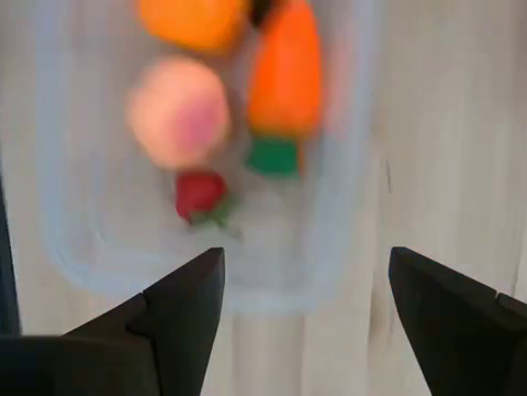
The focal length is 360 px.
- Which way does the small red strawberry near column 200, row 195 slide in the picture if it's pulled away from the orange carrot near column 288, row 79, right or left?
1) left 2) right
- 1
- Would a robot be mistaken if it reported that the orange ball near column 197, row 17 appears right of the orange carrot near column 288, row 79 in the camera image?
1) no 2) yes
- 2
